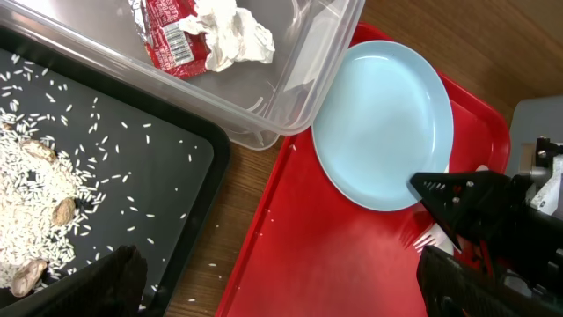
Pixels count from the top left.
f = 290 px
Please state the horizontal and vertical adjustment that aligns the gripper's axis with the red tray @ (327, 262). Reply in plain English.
The in-plane displacement from the gripper axis to the red tray @ (327, 262) amounts to 4.9 cm right and 16.2 cm down.
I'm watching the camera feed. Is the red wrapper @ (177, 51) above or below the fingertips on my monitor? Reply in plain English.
The red wrapper @ (177, 51) appears above the fingertips in the picture.
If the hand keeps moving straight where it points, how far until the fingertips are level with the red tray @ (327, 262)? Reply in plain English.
The forward offset of the red tray @ (327, 262) from the gripper's fingertips along the gripper's pointing direction is 15.5 cm.
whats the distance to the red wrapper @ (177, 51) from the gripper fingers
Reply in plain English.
Straight-line range from the fingertips to the red wrapper @ (177, 51): 21.4 cm.
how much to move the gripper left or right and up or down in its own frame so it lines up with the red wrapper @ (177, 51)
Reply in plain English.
Aligning the claw with the red wrapper @ (177, 51) in the gripper's frame takes 9.0 cm left and 4.8 cm up.
